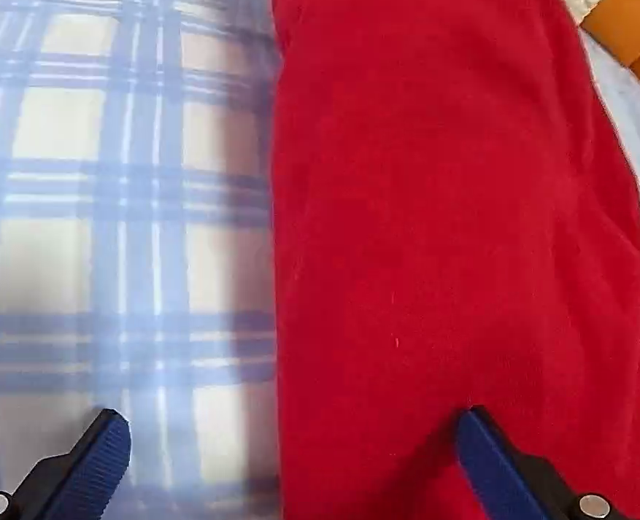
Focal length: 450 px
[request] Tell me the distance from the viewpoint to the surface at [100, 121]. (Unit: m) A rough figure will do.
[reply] It's 0.13 m away.
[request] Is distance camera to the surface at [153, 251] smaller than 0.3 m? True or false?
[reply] True
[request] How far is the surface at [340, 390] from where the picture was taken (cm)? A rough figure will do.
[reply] It's roughly 11 cm from the lens.
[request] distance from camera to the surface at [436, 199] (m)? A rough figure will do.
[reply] 0.12 m.
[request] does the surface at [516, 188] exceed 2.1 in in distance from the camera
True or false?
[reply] True
